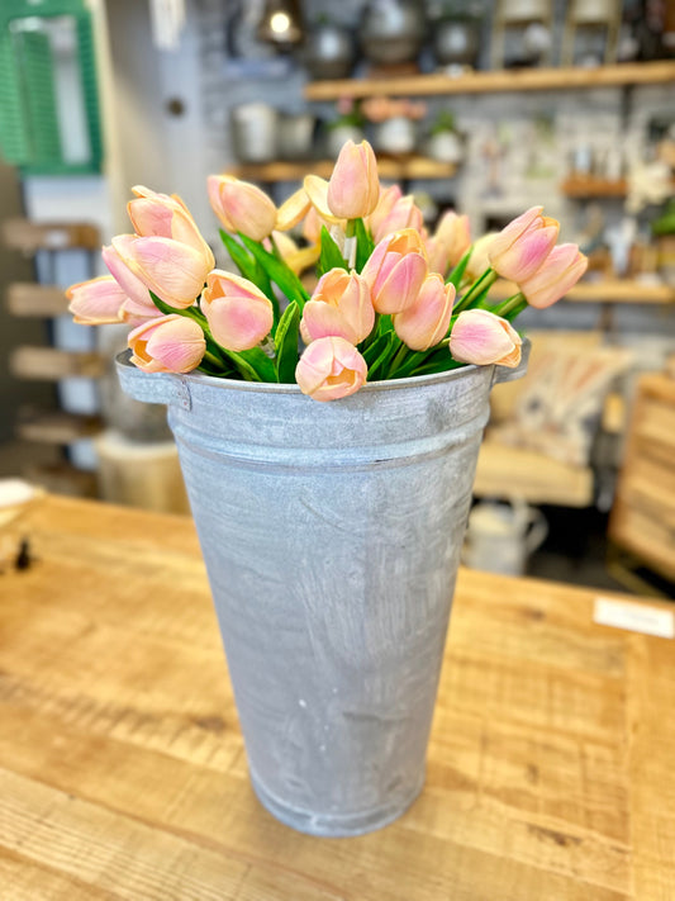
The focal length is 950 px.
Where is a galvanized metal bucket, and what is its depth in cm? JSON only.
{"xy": [331, 572], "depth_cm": 71.5}
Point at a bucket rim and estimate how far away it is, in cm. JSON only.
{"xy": [366, 388], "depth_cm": 65.5}
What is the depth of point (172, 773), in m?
0.891
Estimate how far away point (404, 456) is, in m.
0.689
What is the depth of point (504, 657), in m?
1.051
